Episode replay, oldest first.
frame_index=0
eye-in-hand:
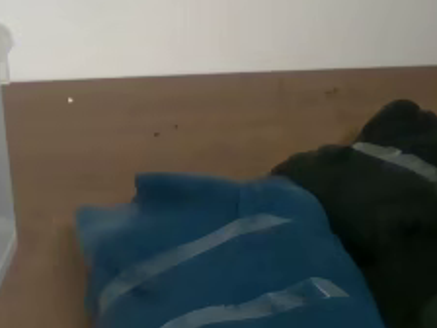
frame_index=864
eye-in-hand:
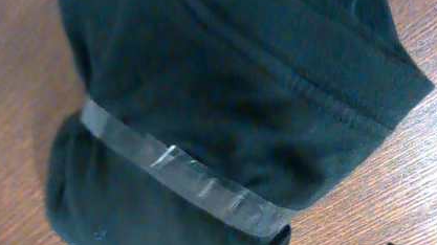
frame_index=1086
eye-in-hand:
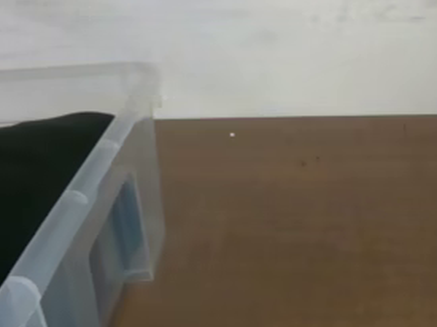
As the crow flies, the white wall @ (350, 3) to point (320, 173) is 195 mm.
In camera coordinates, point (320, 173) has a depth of 497 mm.
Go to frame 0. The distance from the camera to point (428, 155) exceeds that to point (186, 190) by 61 mm.
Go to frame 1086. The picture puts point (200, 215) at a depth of 457 mm.
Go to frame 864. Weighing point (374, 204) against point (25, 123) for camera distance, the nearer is point (374, 204).
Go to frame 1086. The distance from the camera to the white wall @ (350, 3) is 548 mm.
